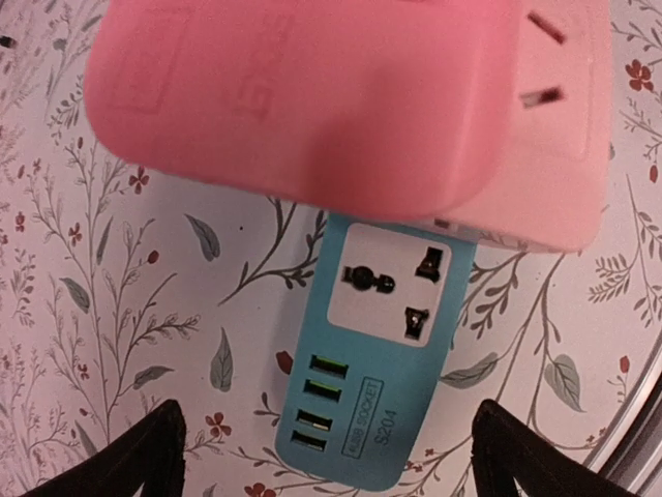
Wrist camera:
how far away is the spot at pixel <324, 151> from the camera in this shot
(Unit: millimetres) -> 42 mm
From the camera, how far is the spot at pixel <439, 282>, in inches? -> 4.2 in
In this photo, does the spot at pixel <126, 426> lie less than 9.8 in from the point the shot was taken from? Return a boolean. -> True
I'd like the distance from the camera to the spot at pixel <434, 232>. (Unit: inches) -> 4.1 in
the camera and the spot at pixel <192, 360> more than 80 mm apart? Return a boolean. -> True
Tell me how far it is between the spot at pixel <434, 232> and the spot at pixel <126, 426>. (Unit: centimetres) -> 20.3 cm
